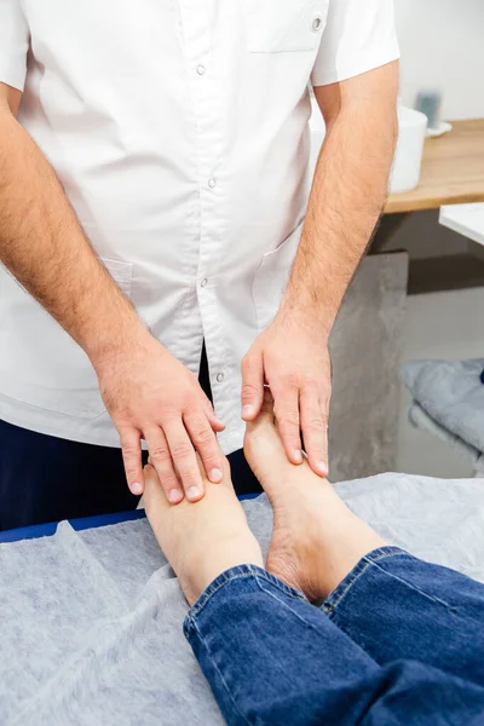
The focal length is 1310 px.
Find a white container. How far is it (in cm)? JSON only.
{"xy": [408, 150], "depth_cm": 222.3}
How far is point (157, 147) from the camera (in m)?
1.610
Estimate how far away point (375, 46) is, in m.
1.740
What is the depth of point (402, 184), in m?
2.242
